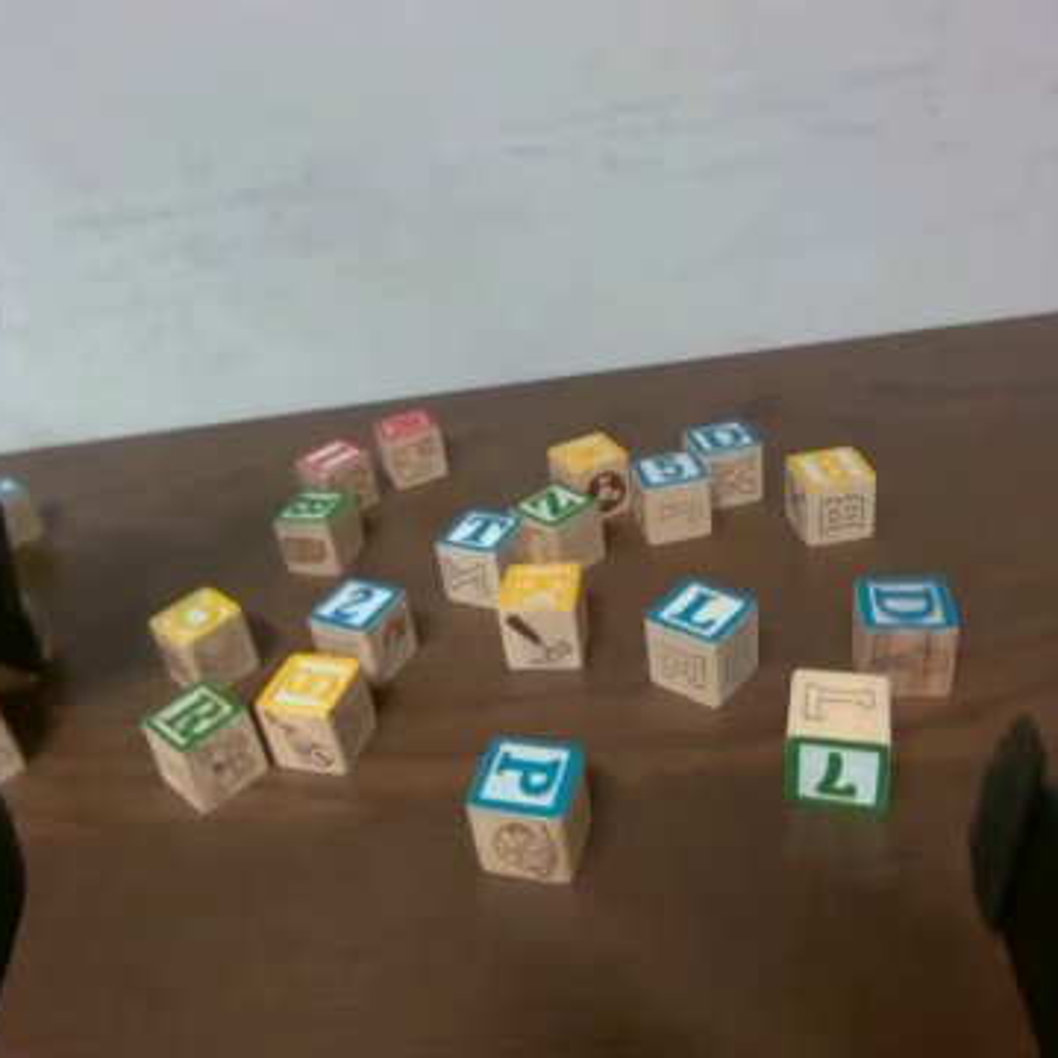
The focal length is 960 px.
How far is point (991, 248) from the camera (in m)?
0.572
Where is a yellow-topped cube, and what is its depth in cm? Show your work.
Pixel: (542, 592)
Edge pixels: (542, 565), (542, 668)
Size in pixels = 668 − 565 = 103 px
Actual size ≈ 4.0 cm
Distance = focal length × actual size / size in pixels = 960 × 4.0 / 103 = 37.3 cm
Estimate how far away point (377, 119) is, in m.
0.544
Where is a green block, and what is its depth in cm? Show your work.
Pixel: (836, 768)
Edge pixels: (789, 774), (889, 774)
Size in pixels = 889 − 789 = 100 px
Actual size ≈ 2.9 cm
Distance = focal length × actual size / size in pixels = 960 × 2.9 / 100 = 27.8 cm
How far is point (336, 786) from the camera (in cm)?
34.1
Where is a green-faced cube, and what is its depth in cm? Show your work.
Pixel: (201, 733)
Edge pixels: (175, 700), (237, 793)
Size in pixels = √((237 − 175)² + (793 − 700)²) = 112 px
Actual size ≈ 4.0 cm
Distance = focal length × actual size / size in pixels = 960 × 4.0 / 112 = 34.3 cm
